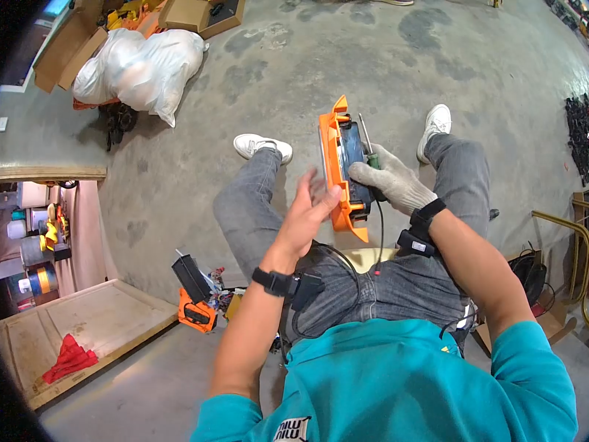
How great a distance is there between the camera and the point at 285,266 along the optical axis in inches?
12.80

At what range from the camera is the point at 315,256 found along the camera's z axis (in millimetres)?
442

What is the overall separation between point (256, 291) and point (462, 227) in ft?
1.05

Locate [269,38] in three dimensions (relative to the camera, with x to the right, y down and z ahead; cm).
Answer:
(-12.9, -77.7, 73.5)

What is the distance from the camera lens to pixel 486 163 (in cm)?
30.0

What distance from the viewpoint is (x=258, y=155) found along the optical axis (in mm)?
678

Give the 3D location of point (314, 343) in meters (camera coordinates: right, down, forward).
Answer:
(0.029, 0.207, 0.341)

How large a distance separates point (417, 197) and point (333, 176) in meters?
0.14

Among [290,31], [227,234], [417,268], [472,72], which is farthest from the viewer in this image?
[290,31]

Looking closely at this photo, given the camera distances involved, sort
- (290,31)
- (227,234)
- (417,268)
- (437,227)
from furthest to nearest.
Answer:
(290,31), (227,234), (417,268), (437,227)

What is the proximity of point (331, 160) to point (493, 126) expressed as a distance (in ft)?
2.37

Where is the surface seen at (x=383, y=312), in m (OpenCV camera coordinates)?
(0.138, 0.146, 0.318)

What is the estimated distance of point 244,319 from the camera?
305 mm

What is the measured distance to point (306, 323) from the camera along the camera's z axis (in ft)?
1.22

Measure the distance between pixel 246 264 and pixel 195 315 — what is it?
0.76 metres

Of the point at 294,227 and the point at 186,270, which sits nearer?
the point at 294,227

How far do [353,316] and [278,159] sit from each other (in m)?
0.55

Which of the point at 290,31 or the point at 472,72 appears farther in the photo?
the point at 290,31

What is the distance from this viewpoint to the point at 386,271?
38.2cm

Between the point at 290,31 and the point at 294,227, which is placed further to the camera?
the point at 290,31

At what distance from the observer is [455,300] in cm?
30.5

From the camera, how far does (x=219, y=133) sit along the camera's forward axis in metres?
0.88

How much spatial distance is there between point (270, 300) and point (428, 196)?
0.29 meters
